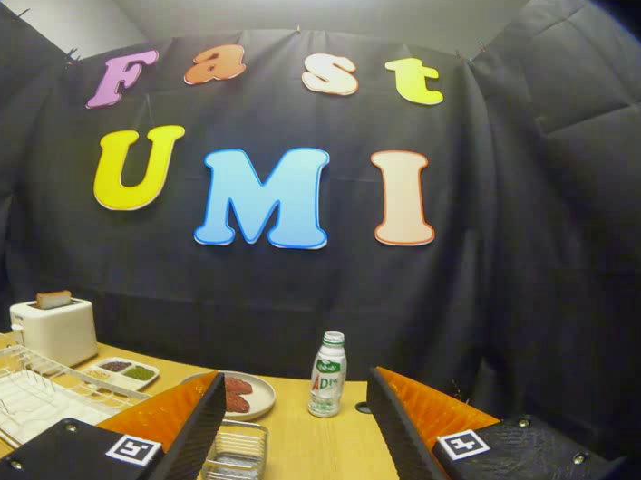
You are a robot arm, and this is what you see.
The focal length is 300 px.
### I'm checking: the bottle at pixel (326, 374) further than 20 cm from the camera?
yes

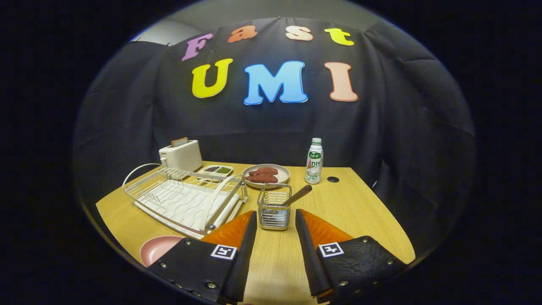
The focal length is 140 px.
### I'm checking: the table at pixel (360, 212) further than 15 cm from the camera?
yes

